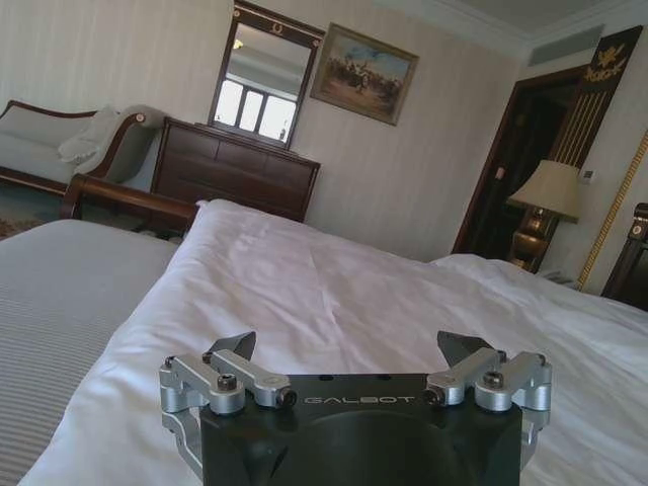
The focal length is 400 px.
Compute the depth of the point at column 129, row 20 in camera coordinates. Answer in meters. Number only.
3.00
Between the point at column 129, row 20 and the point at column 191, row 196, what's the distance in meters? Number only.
1.45
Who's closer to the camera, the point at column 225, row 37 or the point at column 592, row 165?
point at column 592, row 165
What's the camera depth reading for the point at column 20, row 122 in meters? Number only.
2.92
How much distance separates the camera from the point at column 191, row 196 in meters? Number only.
2.92
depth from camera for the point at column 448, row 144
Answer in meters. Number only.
3.65
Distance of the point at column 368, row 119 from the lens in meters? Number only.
3.47
